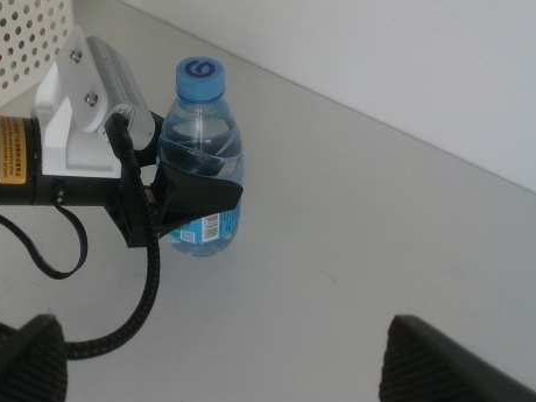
Does the extended centerline of the gripper come within 2 cm of the bottle located at <201, 147>? -> yep
How far must I push the gripper forward so the fingertips line up with the bottle located at <201, 147>? -> about 24.3 cm
